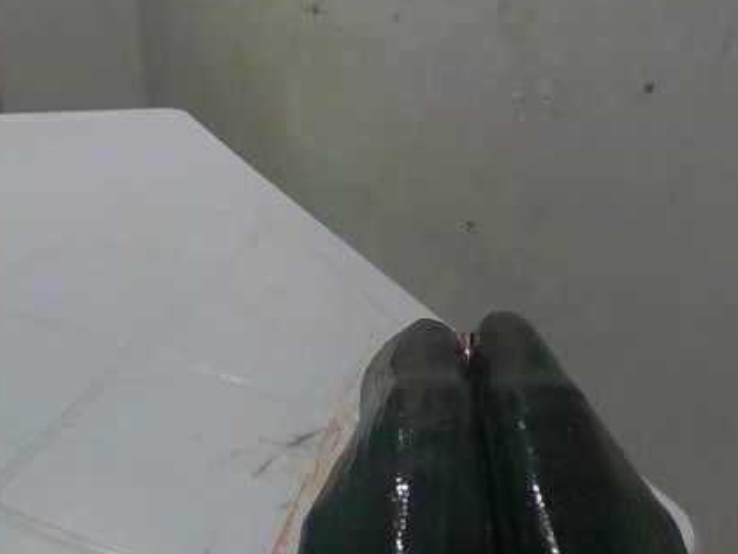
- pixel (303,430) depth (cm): 30.2
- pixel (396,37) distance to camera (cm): 85.8
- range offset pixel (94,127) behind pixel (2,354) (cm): 50.4
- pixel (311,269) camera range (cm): 46.8
